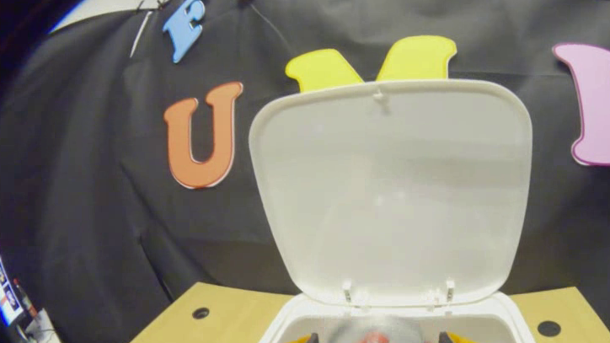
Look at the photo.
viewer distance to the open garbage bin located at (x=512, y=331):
0.121 m
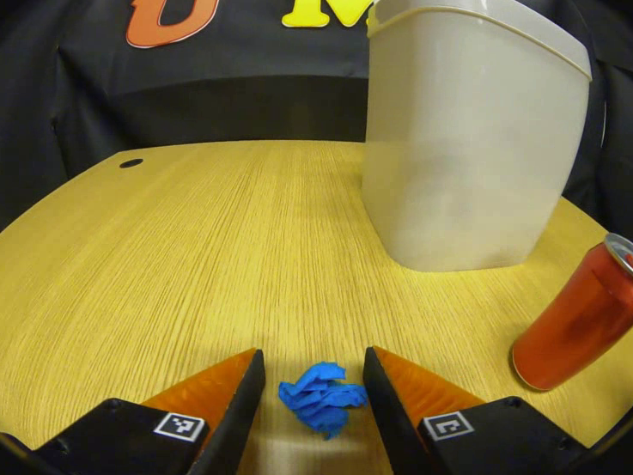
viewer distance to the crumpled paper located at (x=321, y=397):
0.118 m
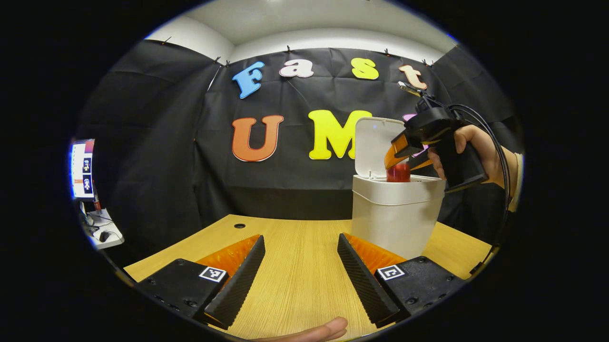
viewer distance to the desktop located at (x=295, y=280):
0.272 m
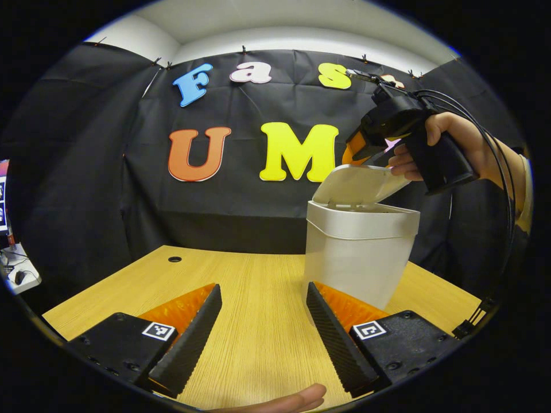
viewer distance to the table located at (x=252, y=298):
0.387 m
